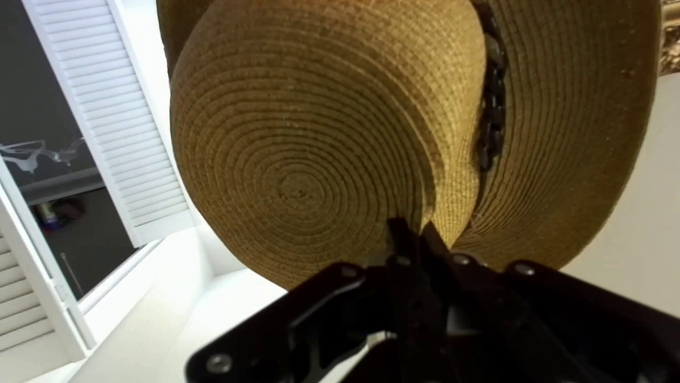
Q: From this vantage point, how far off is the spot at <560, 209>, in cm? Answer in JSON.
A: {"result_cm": 21.2}
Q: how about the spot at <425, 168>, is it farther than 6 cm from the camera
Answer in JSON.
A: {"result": true}
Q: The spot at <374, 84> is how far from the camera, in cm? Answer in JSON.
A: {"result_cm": 13.7}
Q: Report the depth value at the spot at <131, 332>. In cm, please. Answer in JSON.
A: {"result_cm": 152.8}
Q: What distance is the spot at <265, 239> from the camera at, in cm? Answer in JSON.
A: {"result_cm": 19.5}
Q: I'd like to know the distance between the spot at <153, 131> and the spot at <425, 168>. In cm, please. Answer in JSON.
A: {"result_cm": 176.8}
